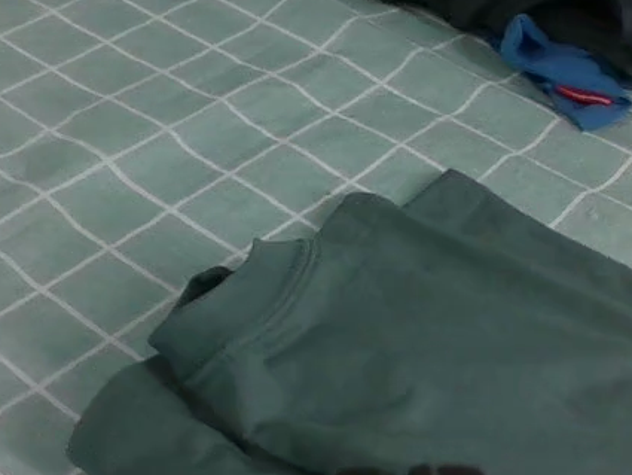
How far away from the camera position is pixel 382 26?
805 mm

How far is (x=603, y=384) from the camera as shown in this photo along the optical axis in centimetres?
53.6

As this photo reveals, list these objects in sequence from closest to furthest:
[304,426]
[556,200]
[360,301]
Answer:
[304,426] < [360,301] < [556,200]

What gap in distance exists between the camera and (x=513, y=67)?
0.768 m

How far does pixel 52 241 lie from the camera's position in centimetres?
64.9

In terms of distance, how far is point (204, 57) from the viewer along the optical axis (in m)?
0.777

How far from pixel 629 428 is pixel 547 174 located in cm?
20.0

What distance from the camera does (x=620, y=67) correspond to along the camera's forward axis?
29.24 inches

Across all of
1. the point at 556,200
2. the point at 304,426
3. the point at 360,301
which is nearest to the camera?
the point at 304,426

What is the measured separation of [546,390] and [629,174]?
0.646ft

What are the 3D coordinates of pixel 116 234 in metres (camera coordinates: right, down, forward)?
(-0.096, -0.001, 0.654)

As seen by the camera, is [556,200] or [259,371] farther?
[556,200]

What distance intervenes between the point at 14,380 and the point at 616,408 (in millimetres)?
252

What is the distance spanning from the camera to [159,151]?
2.315 feet

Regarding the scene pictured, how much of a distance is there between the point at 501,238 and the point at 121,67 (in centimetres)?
25.4

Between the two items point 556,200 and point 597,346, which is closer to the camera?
point 597,346

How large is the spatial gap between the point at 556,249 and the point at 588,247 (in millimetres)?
18

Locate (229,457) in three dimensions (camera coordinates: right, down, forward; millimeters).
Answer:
(-32, 83, 509)

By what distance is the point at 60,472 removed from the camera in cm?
54.1

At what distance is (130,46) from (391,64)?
0.500ft

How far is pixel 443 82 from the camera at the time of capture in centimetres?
75.9

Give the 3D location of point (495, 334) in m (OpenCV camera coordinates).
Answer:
(0.075, 0.040, 0.557)
